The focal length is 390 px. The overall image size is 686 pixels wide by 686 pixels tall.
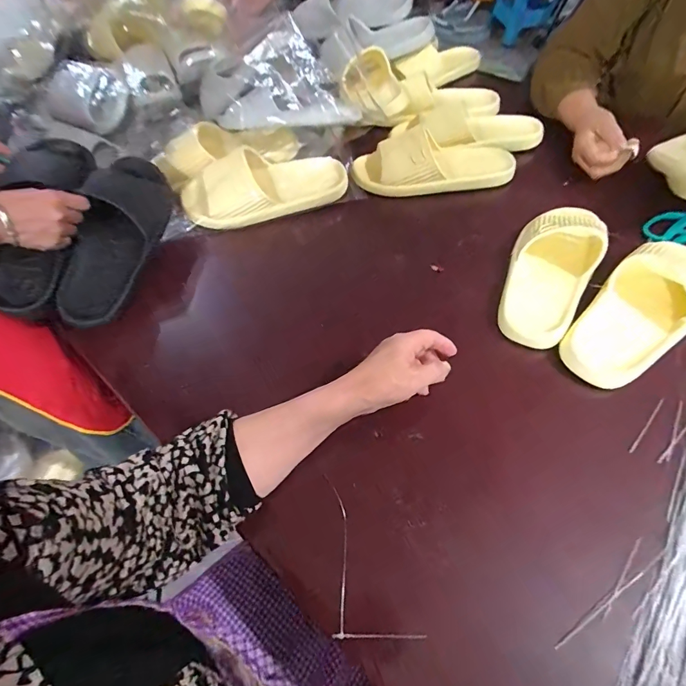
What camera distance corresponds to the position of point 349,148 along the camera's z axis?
29.92 inches

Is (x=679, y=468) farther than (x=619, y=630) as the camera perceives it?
Yes

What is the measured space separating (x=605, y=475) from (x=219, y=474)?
373mm

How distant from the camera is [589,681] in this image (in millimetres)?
302

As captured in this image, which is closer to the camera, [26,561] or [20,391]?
[26,561]

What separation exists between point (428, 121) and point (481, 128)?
117mm

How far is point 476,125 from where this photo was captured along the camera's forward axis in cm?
71.0

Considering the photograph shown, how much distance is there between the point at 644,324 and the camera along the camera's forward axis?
0.45 m

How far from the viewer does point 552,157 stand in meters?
0.69

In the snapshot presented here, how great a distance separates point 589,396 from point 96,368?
703 mm

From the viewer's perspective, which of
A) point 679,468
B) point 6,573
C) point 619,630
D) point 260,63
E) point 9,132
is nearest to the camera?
point 6,573

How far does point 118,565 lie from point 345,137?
2.415 ft

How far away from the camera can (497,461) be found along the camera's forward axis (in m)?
0.41

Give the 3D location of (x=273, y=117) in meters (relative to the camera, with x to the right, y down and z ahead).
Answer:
(-0.112, -0.361, 0.625)

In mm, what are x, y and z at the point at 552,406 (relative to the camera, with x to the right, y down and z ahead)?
(232, 70, 432)

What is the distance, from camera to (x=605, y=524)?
36.4 centimetres

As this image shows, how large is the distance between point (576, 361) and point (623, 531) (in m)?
0.18

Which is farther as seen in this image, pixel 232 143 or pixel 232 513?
pixel 232 143

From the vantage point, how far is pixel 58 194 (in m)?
0.48

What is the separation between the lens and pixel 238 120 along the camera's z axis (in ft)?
2.14

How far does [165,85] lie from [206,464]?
2.097 feet

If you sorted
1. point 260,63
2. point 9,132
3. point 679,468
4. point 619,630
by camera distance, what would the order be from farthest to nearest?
point 9,132 > point 260,63 > point 679,468 > point 619,630

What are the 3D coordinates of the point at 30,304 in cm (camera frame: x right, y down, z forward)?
(-40.6, -5.1, 50.6)
